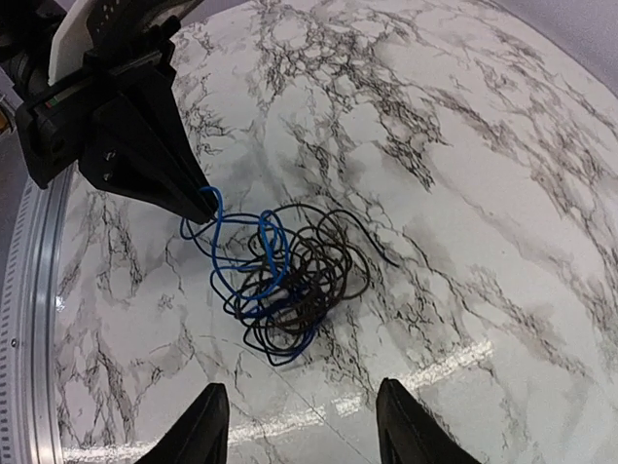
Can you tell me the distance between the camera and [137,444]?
0.200m

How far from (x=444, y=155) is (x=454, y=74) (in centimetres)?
13.1

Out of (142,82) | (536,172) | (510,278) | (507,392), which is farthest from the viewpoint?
(536,172)

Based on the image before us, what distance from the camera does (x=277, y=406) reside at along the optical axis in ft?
0.669

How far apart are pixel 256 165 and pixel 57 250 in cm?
25.9

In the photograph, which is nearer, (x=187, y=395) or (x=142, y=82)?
(x=142, y=82)

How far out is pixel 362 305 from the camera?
228 mm

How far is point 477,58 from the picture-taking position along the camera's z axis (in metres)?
0.341

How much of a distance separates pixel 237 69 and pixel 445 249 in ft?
1.146

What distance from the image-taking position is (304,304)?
0.229 m

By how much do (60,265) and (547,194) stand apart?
1.615 ft

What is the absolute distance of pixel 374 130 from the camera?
307mm

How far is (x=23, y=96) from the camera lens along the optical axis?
134 mm

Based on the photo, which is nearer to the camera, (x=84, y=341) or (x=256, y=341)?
(x=256, y=341)

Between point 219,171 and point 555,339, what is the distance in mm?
323

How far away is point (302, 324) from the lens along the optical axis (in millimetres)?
227

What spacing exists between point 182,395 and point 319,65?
377 millimetres

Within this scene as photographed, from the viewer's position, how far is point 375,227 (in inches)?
10.09

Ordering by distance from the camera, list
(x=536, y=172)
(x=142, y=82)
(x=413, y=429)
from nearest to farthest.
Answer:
1. (x=413, y=429)
2. (x=142, y=82)
3. (x=536, y=172)

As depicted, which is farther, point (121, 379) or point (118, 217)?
point (118, 217)

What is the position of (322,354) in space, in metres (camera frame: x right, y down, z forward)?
(0.009, 0.082, 0.217)

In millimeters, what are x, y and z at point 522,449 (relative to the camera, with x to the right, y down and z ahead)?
(139, 141, 156)

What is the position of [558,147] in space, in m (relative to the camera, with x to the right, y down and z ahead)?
(0.244, -0.081, 0.259)
